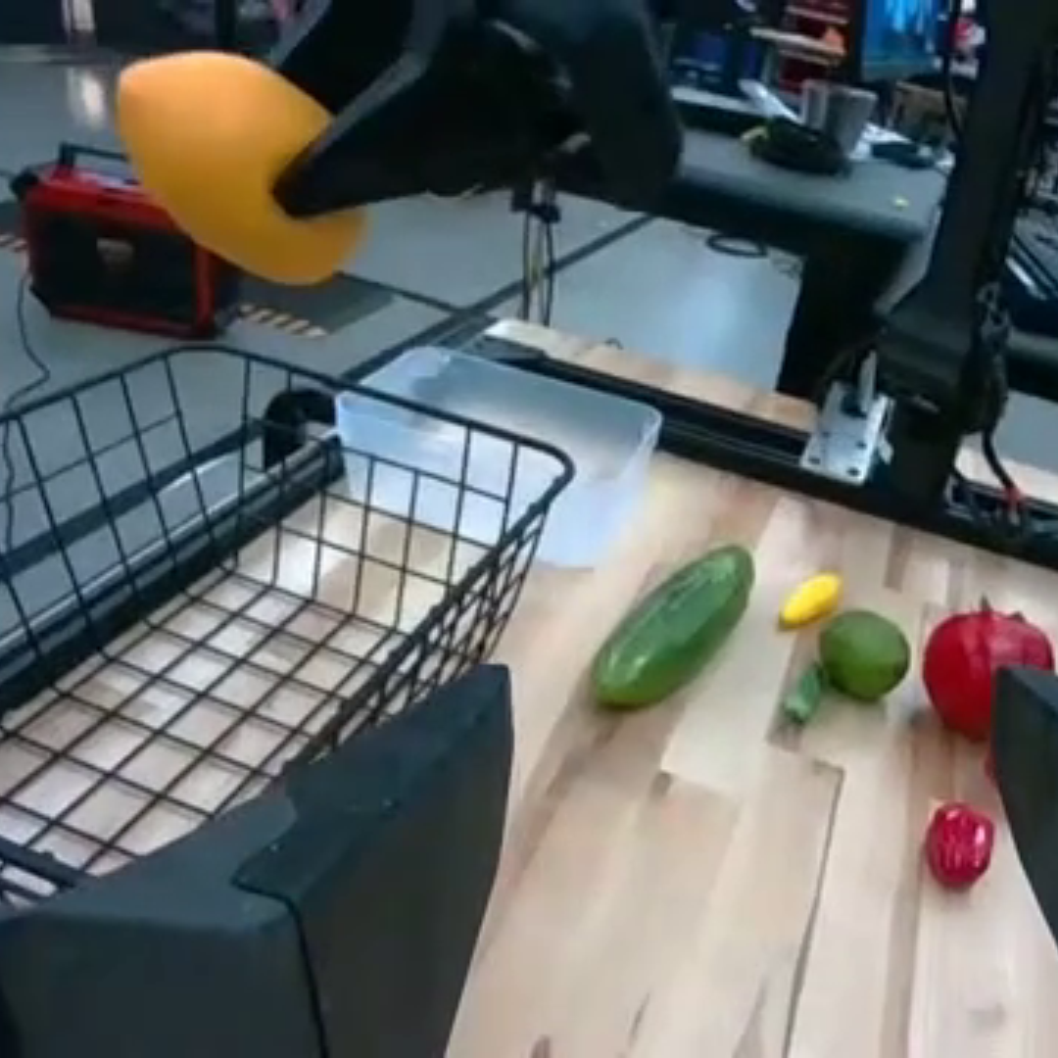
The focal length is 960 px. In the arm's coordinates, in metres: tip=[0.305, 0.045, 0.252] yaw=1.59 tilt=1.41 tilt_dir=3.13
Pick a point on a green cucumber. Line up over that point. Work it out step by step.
Green cucumber: pixel (671, 633)
Going straight down, the gripper lands: below the image
Gap right in the image ≈ 0.033 m
Gap up in the image ≈ 0.327 m
Image right, in the arm's axes = (cos(yaw), sin(yaw)) = (cos(1.59), sin(1.59)) = (-0.019, 1.000)
Image up, in the arm's axes = (-sin(yaw), cos(yaw)) = (-1.000, -0.019)
Move = gap right × image right + gap up × image up = 0.033 × (-0.019, 1.000) + 0.327 × (-1.000, -0.019) = (-0.328, 0.027) m
Goal = tip + move = (0.305, 0.045) + (-0.328, 0.027) = (-0.023, 0.072) m
Length of the move = √((-0.328)² + 0.027²) = 0.329 m
Already lined up (within 0.02 m)? 0.329 ≥ 0.02, so no
